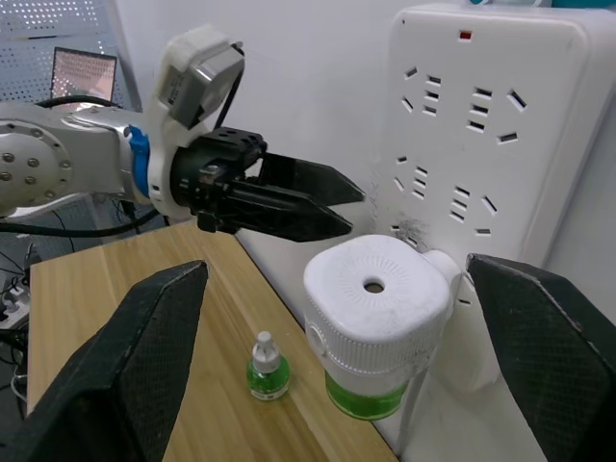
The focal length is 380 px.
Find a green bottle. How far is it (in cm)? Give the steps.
Location: (268, 366)
Edges: (247, 365), (288, 365)
Apparent span = 288 - 247 = 41 px
Real span ≈ 4.0 cm
Distance = focal length × real span / apparent span = 380 × 4.0 / 41 = 37.1 cm
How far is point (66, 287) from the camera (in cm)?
54.3
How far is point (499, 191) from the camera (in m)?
0.139
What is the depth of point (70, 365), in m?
0.061
